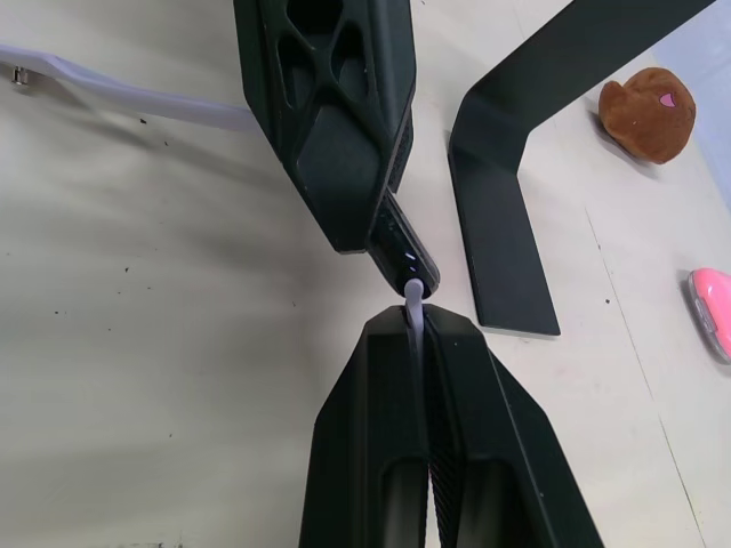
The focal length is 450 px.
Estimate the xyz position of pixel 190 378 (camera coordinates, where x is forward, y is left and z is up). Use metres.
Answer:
(0.115, 0.046, -0.028)

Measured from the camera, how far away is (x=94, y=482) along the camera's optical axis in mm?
96

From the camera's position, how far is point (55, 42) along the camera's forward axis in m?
0.126

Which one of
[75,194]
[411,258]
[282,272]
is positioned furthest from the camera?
[282,272]

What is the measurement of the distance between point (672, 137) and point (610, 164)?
0.076m

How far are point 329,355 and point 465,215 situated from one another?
0.107 m

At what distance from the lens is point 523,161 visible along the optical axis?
0.275 meters

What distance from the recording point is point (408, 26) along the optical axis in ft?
0.250

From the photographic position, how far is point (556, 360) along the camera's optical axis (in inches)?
8.54

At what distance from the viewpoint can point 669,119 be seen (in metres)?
0.374

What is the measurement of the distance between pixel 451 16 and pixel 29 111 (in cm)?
25.8

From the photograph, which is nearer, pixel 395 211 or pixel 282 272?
pixel 395 211

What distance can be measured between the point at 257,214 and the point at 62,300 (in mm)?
61

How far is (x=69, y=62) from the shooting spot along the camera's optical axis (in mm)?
125

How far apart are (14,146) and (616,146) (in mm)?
425

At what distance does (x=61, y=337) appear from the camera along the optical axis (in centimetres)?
10.2

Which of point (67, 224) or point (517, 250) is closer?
point (67, 224)

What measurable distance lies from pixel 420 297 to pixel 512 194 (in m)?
0.179

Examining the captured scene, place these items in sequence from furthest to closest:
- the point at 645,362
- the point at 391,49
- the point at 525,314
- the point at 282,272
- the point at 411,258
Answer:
the point at 645,362
the point at 525,314
the point at 282,272
the point at 411,258
the point at 391,49

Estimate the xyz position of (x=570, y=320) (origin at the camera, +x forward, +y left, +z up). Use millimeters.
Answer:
(238, -110, -26)

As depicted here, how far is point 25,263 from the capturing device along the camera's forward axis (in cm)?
10.3

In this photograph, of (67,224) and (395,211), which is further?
(67,224)

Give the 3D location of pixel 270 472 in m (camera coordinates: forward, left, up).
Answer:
(0.118, 0.026, -0.053)
